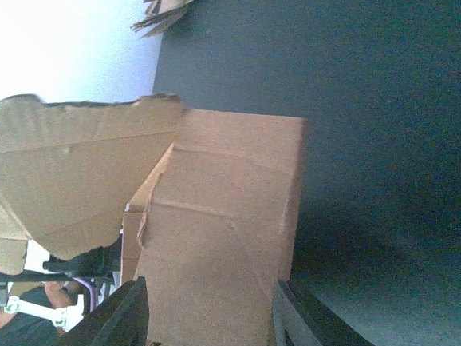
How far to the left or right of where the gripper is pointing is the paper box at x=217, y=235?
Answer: right 0.2 centimeters
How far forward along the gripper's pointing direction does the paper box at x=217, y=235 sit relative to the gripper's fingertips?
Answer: approximately 2.7 centimeters
